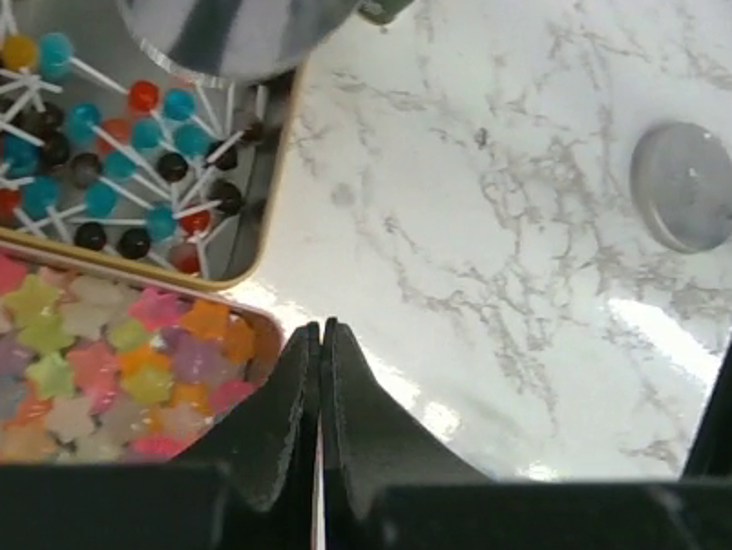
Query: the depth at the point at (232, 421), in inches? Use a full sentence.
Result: Measured from the camera, the point at (232, 421) is 3.6 inches away.
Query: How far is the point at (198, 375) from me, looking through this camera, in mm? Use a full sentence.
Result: The depth of the point at (198, 375) is 317 millimetres.
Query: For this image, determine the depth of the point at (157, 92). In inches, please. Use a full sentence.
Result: The estimated depth of the point at (157, 92) from the camera is 12.5 inches.
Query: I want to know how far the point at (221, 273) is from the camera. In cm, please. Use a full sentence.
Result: Along the camera's viewing axis, the point at (221, 273) is 33.1 centimetres out.
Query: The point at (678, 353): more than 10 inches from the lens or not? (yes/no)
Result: Yes.
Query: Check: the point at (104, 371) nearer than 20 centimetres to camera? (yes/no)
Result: No.
